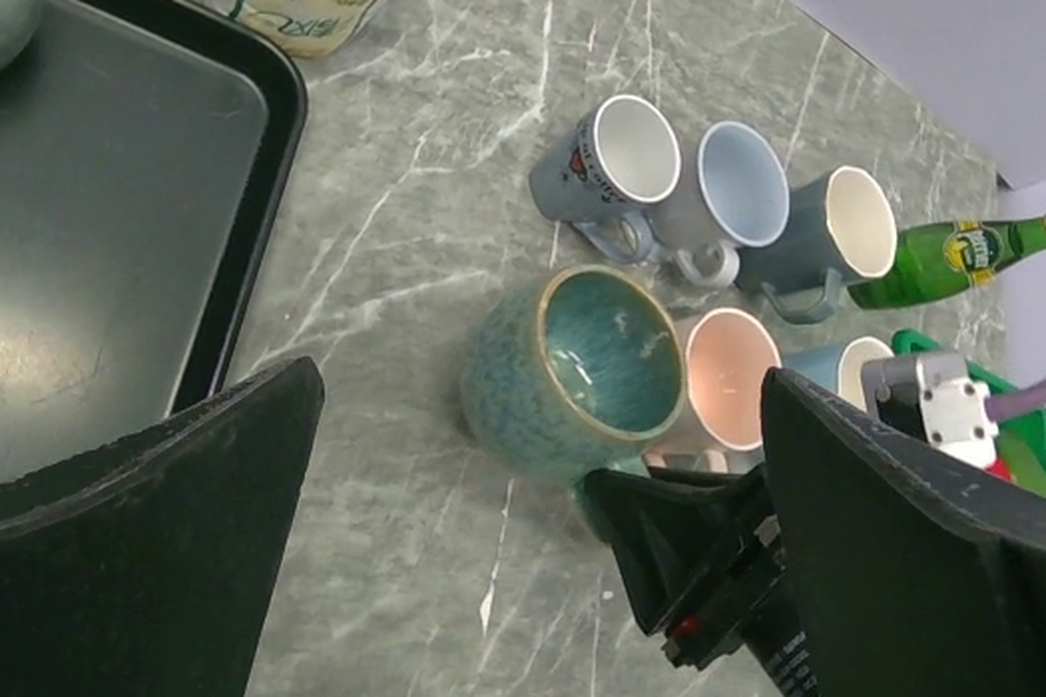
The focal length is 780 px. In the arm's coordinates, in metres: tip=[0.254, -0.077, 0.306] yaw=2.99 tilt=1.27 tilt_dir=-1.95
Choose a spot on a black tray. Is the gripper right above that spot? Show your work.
Black tray: pixel (114, 172)
Where the gripper would land: (198, 469)
Gap right in the image ≈ -0.061 m
Gap up in the image ≈ 0.140 m
Image right, in the arm's axes = (cos(yaw), sin(yaw)) = (cos(2.99), sin(2.99)) = (-0.989, 0.151)
Image up, in the arm's axes = (-sin(yaw), cos(yaw)) = (-0.151, -0.989)
Move = gap right × image right + gap up × image up = -0.061 × (-0.989, 0.151) + 0.140 × (-0.151, -0.989) = (0.039, -0.148) m
Target = tip + move = (0.254, -0.077) + (0.039, -0.148) = (0.293, -0.225) m
Length of the move = √(0.039² + (-0.148)²) = 0.153 m
Lined up (within 0.02 m)? 0.153 ≥ 0.02, so no
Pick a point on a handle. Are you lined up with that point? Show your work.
Handle: pixel (813, 313)
Where the gripper would land: (198, 469)
Gap right in the image ≈ 0.359 m
Gap up in the image ≈ 0.123 m
Image right, in the arm's axes = (cos(yaw), sin(yaw)) = (cos(2.99), sin(2.99)) = (-0.989, 0.151)
Image up, in the arm's axes = (-sin(yaw), cos(yaw)) = (-0.151, -0.989)
Move = gap right × image right + gap up × image up = 0.359 × (-0.989, 0.151) + 0.123 × (-0.151, -0.989) = (-0.374, -0.067) m
Target = tip + move = (0.254, -0.077) + (-0.374, -0.067) = (-0.120, -0.144) m
Length of the move = √((-0.374)² + (-0.067)²) = 0.380 m
Lined up (within 0.02 m)? 0.380 ≥ 0.02, so no
